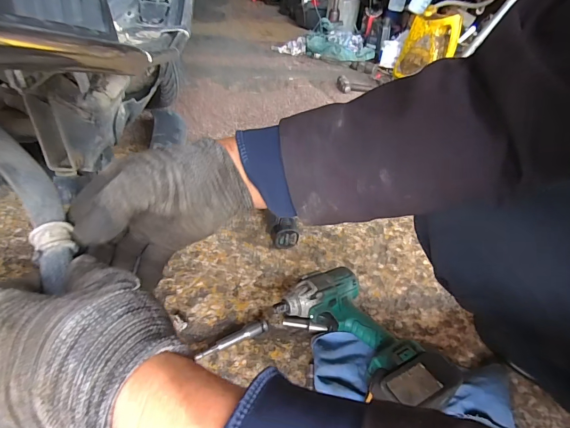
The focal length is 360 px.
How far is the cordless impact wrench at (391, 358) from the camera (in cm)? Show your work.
Edge pixels: (299, 279), (442, 407)
Real span across the line of sight ≈ 26.5 cm
Apparent span = √((442 − 299)² + (407 − 279)²) = 192 px
Distance from the camera = focal length × real span / apparent span = 360 × 26.5 / 192 = 49.7 cm
